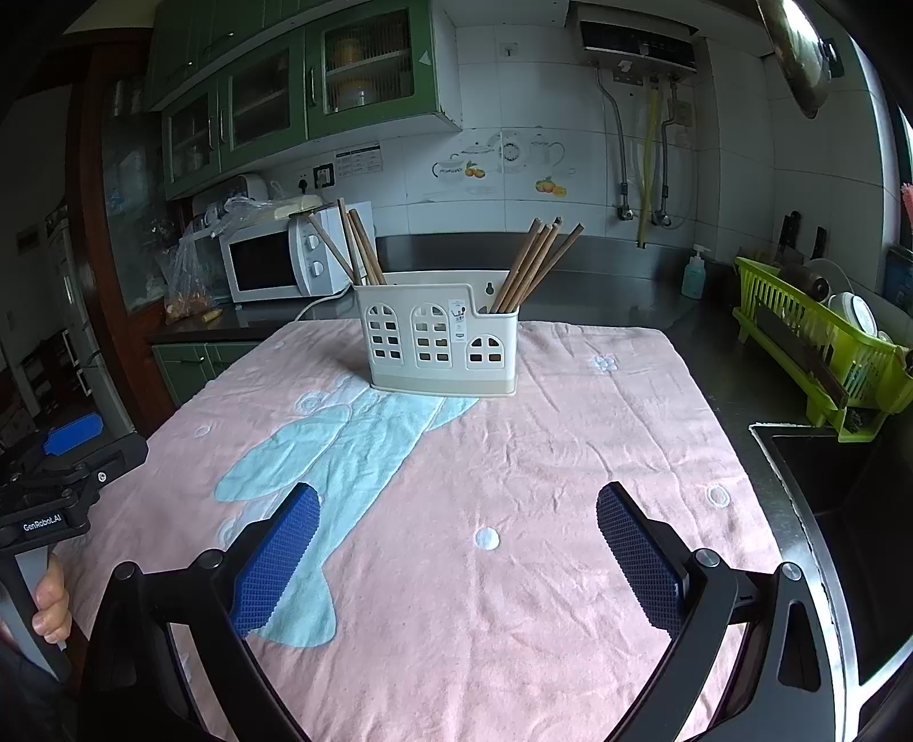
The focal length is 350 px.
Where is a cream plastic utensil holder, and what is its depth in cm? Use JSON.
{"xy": [432, 338], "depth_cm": 41.2}
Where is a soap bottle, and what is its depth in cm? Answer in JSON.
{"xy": [692, 284], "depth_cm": 83.6}
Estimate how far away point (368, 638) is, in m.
0.195
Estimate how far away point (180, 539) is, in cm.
24.9
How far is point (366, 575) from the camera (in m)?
0.240
